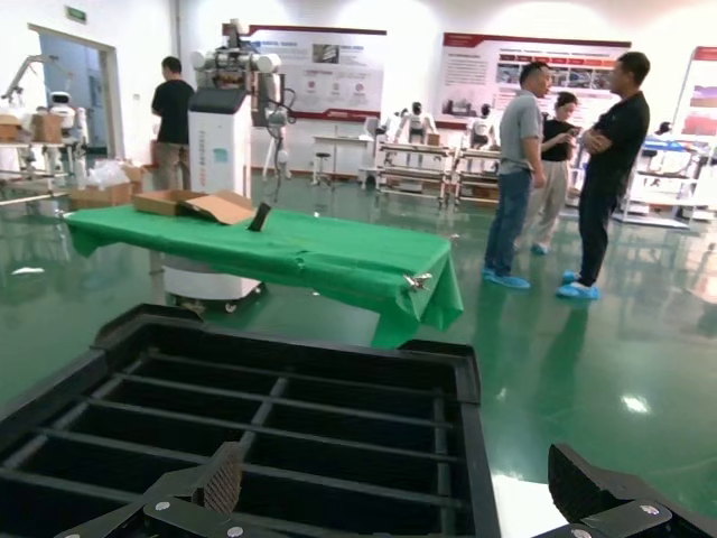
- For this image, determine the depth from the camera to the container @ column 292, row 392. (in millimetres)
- 367 mm
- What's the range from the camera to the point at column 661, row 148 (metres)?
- 5.595 m
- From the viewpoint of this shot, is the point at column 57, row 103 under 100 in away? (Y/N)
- N
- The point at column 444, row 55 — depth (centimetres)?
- 671.7 cm
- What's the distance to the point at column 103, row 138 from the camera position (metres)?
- 7.141 m
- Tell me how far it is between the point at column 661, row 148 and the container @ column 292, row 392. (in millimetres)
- 6755 mm
